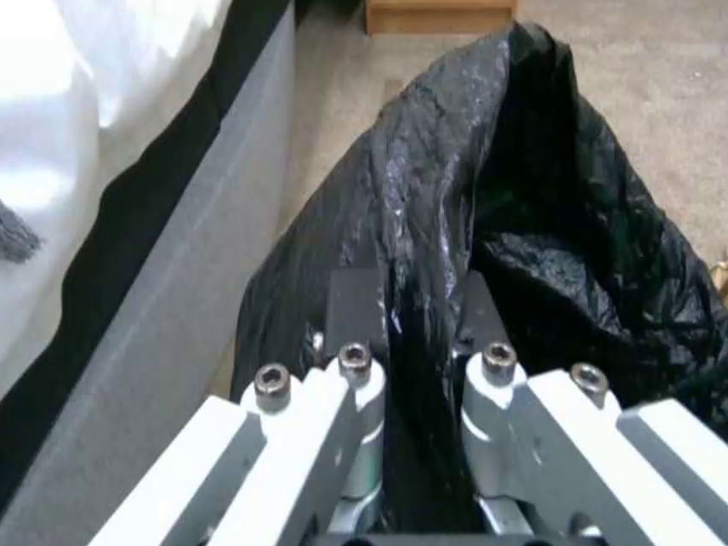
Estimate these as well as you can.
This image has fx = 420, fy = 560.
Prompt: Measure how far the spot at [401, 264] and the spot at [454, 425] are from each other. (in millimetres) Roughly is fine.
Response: 35 mm

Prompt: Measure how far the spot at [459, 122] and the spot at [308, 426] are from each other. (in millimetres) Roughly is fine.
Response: 83 mm

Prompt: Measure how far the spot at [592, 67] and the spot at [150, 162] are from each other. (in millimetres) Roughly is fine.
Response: 969 mm

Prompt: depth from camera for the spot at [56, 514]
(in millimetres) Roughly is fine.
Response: 339 mm

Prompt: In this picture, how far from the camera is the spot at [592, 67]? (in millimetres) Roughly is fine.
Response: 960 mm

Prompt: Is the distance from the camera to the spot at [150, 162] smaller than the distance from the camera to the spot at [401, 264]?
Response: no

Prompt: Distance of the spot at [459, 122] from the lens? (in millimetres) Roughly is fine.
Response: 124 mm

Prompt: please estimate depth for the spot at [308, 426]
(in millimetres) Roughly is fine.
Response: 76 mm

